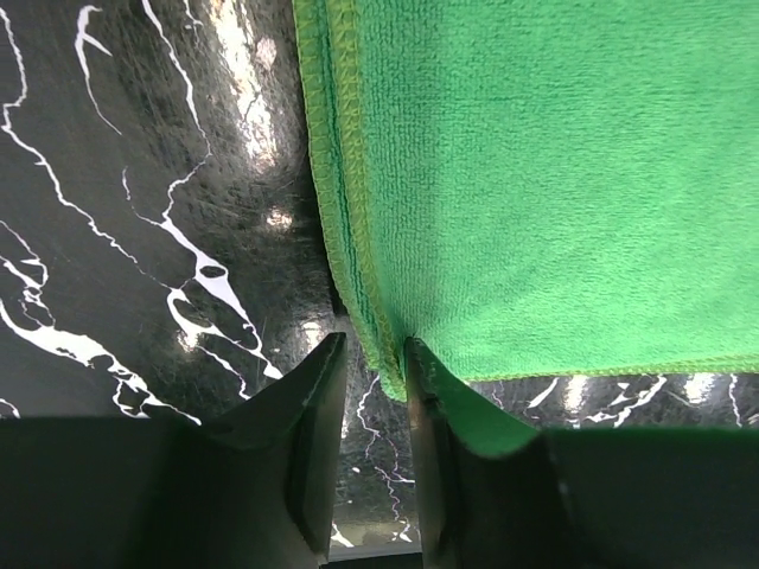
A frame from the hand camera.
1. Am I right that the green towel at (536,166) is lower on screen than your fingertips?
no
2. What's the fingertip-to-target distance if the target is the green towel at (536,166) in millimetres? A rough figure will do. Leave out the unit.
73
